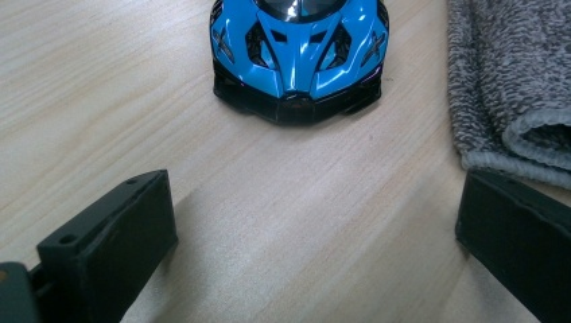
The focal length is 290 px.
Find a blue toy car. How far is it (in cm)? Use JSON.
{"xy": [300, 49], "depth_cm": 10.7}
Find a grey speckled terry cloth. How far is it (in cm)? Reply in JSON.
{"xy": [494, 131], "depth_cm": 10.8}
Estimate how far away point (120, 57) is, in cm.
13.7
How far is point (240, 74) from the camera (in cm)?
10.8
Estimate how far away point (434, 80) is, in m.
0.130
